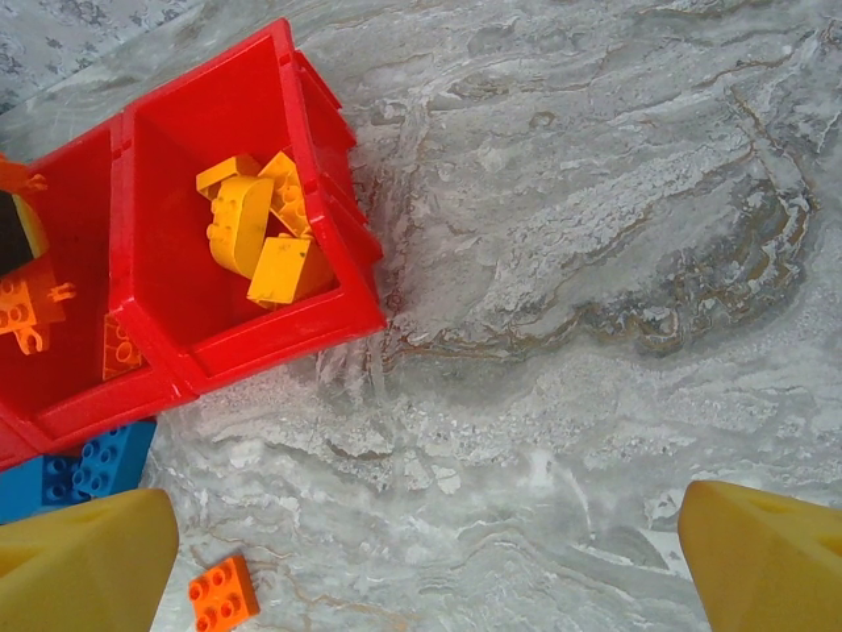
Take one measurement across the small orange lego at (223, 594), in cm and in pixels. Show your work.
True span ≈ 3.5 cm
Edges: (191, 603), (253, 587)
Apparent span = sqrt((253 - 191)^2 + (603 - 587)^2) = 64 px
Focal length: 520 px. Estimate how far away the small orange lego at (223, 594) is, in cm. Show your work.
Distance = focal length * true span / apparent span = 520 * 3.5 / 64 = 28.4 cm
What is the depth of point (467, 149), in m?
0.310
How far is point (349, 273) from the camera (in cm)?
24.5
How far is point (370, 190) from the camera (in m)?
0.328
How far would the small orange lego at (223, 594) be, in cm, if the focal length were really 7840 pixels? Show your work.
Distance = focal length * true span / apparent span = 7840 * 3.5 / 64 = 428.8 cm
